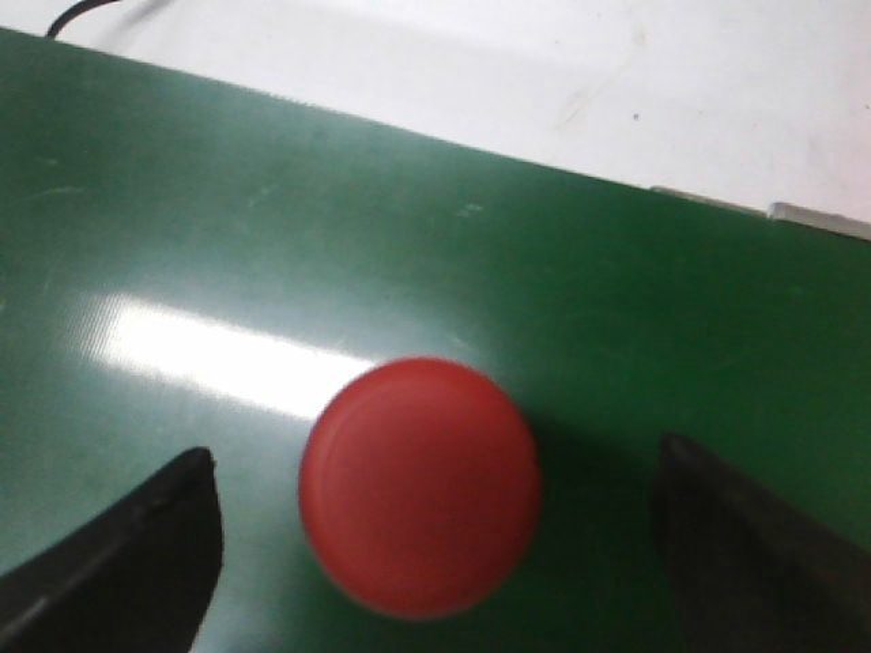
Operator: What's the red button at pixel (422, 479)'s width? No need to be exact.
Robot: 4 cm
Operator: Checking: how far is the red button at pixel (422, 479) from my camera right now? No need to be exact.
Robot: 10 cm
